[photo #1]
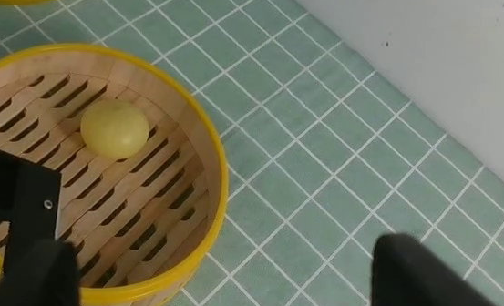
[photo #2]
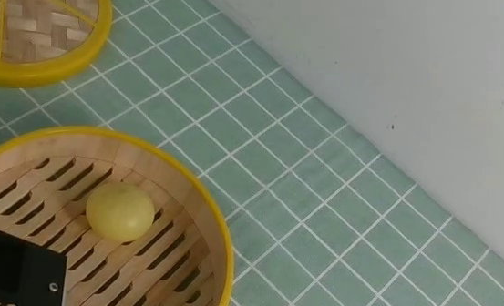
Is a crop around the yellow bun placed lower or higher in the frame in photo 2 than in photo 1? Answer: Lower.
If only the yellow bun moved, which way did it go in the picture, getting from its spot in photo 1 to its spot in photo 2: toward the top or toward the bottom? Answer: Toward the bottom.
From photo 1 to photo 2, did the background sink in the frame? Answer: Yes.
